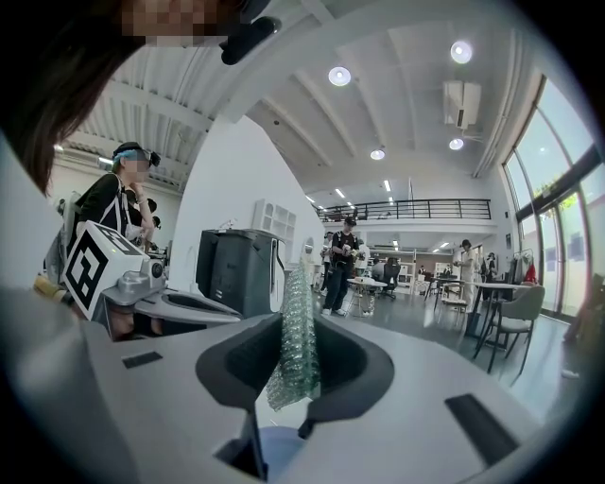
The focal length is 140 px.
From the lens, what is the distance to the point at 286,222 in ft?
9.775

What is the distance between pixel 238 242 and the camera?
1154 mm

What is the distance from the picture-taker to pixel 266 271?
125.3 cm

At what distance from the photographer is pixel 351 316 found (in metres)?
2.035

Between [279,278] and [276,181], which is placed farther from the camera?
[276,181]

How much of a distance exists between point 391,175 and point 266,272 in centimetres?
603.6

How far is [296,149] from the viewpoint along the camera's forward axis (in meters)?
5.368

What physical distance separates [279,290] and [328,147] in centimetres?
611.7

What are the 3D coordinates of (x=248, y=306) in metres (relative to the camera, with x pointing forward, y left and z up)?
(1.072, 0.435, -0.515)

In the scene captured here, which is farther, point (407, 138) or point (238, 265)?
point (407, 138)

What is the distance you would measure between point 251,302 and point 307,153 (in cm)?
629.2

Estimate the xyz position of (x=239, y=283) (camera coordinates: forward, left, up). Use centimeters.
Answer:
(108.7, 50.3, -31.9)

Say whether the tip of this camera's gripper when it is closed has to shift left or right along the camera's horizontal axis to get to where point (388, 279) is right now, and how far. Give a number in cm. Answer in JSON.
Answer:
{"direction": "right", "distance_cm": 221.3}

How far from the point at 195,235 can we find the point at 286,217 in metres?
2.010

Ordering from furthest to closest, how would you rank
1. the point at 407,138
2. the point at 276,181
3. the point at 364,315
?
the point at 407,138
the point at 276,181
the point at 364,315

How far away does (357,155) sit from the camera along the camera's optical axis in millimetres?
5341

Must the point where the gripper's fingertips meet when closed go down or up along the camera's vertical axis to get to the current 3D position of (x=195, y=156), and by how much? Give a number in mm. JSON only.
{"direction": "up", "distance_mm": 1593}

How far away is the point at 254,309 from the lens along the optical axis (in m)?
1.123

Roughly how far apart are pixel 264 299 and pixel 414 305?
341.2cm

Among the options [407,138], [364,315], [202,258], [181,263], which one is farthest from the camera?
[407,138]

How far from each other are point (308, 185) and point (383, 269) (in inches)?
209.51

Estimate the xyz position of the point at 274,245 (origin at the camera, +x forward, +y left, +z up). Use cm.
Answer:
(135.3, 25.5, -1.1)

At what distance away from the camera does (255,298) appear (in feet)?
3.759

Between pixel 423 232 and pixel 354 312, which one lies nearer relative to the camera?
pixel 354 312

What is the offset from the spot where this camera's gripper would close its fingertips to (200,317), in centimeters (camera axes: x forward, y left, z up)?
(0.3, 8.9, -1.7)

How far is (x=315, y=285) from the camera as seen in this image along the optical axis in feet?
12.995

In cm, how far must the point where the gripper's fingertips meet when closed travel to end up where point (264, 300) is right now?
124.8
